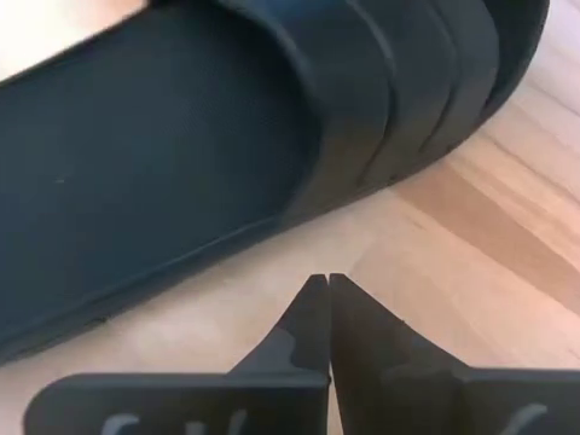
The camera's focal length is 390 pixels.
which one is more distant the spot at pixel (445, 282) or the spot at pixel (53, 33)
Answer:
the spot at pixel (53, 33)
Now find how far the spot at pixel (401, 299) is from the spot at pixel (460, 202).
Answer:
1.9 inches
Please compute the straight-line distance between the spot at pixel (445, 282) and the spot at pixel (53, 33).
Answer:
8.1 inches
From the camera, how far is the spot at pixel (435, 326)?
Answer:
5.8 inches
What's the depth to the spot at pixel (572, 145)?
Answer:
6.8 inches
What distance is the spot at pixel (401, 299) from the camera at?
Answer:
5.9 inches
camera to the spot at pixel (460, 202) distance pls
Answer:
6.4 inches
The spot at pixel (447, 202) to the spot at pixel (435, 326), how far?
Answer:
2.0 inches
